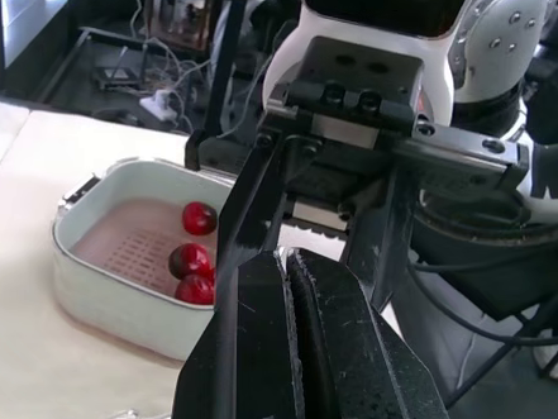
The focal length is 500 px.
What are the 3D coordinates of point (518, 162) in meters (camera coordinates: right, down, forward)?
(0.066, -0.013, 0.143)

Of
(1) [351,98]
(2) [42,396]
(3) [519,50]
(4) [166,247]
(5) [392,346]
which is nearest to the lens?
(5) [392,346]

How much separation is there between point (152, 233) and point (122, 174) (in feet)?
0.187

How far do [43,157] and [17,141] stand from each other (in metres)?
0.042

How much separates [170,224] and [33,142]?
21.1 centimetres

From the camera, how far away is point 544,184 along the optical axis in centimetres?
30.1

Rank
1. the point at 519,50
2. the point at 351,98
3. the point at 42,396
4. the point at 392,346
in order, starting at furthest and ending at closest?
the point at 42,396 → the point at 519,50 → the point at 351,98 → the point at 392,346

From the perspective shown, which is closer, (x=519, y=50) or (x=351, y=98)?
(x=351, y=98)

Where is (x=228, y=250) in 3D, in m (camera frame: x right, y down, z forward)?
(-0.013, 0.010, 0.124)

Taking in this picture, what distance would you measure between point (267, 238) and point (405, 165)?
4.9 cm

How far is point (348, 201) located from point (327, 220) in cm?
1.3

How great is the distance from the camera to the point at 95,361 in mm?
335

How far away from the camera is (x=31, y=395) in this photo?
303mm

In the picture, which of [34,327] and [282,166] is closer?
[282,166]

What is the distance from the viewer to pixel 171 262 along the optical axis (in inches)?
14.75

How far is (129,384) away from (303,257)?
286 millimetres

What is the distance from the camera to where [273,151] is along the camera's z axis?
146mm

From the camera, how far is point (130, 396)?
0.322m

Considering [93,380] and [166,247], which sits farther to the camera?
[166,247]

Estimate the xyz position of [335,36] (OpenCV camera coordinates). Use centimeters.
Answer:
(1.7, -5.1, 15.1)

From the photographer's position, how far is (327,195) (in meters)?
0.167

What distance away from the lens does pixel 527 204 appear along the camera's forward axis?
0.954ft

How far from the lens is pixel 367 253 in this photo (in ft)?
0.409
